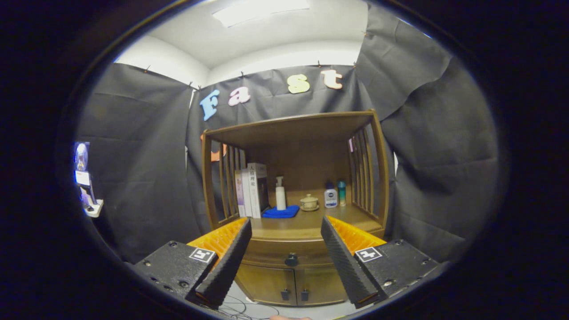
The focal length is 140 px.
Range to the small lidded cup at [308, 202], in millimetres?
Roughly 615 millimetres
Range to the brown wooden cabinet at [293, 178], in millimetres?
Roughly 714 millimetres
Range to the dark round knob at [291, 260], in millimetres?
Roughly 318 millimetres
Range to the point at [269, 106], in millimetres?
Roughly 1139 millimetres
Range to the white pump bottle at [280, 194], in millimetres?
Roughly 667 millimetres
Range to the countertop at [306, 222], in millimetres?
Roughly 481 millimetres
